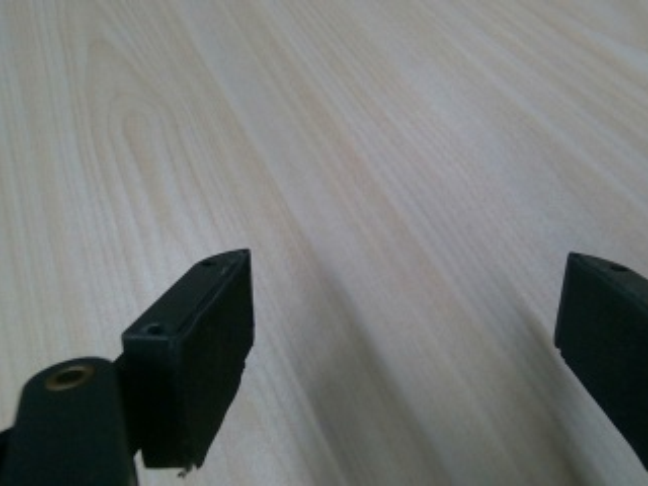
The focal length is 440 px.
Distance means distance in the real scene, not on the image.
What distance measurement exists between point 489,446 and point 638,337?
0.052 meters

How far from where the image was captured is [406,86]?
15.3 cm

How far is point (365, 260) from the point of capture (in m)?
0.131

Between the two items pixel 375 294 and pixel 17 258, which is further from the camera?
pixel 17 258

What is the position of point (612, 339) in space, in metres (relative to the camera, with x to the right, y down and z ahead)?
(0.051, 0.017, 0.073)

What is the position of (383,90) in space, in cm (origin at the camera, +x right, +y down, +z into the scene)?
(2.1, -5.4, 15.4)

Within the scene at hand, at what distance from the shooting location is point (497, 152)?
0.135 metres

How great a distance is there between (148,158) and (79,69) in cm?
6.4

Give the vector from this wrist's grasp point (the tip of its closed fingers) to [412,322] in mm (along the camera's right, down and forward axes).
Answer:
(6, 16, 9)

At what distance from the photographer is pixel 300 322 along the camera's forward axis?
0.419ft

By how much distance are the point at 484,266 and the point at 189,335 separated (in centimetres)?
8.5

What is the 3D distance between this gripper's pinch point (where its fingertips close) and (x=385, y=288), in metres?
0.016

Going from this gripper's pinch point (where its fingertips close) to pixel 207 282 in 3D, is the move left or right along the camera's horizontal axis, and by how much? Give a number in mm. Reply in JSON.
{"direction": "left", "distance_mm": 40}

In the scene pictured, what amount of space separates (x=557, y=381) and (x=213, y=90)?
15.3 cm

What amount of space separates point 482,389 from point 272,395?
5.6 centimetres

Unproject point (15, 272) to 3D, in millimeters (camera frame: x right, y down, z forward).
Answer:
(-104, 10, 158)

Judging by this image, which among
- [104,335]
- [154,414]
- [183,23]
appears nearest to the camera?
[154,414]

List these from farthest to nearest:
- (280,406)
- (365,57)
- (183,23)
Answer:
(183,23) > (365,57) > (280,406)

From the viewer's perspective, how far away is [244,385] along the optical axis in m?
0.124

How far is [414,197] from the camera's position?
0.443ft

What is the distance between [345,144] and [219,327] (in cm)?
8.8

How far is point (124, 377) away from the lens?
6.7 centimetres

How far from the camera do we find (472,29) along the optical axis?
156 mm

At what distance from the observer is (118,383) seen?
6.4cm

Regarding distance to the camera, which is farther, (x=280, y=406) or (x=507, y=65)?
(x=507, y=65)

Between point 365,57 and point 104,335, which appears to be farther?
point 365,57

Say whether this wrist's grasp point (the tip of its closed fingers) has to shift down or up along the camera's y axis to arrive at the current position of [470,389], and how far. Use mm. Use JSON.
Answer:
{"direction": "down", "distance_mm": 31}
